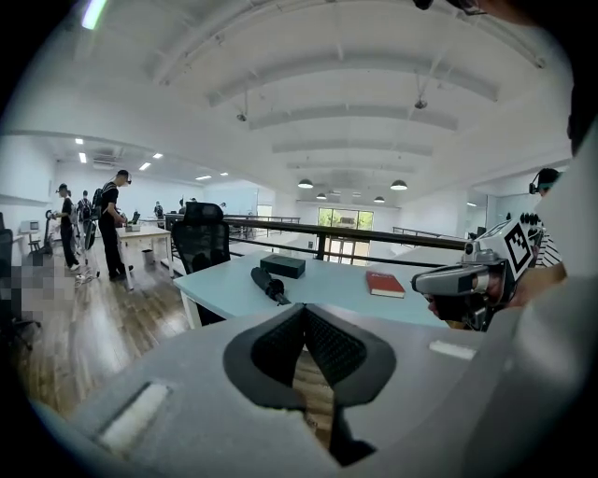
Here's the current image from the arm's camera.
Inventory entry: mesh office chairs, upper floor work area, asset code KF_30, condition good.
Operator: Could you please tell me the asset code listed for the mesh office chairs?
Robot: KF_30
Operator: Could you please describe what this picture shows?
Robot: It shows a wide-angle view of a bright indoor workspace with a curved white ceiling, a pale table holding a few objects, black gripper jaws in the foreground, and people standing at a table on the left.
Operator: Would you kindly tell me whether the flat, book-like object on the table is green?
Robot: No, the flat, book-like object is red.
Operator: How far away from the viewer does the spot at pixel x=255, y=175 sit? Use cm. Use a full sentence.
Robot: The spot at pixel x=255, y=175 is at a depth of 426.1 cm.
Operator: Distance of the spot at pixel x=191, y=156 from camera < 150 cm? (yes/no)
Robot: No.
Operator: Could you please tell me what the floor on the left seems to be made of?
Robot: The floor seems to be made of wood or wood-look planks.
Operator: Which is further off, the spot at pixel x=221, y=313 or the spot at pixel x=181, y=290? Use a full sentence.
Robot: Of the spot at pixel x=221, y=313 and the spot at pixel x=181, y=290, the one with the larger depth is the spot at pixel x=181, y=290.
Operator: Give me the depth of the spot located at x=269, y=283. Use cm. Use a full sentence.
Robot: The estimated depth of the spot located at x=269, y=283 from the camera is 54.0 cm.
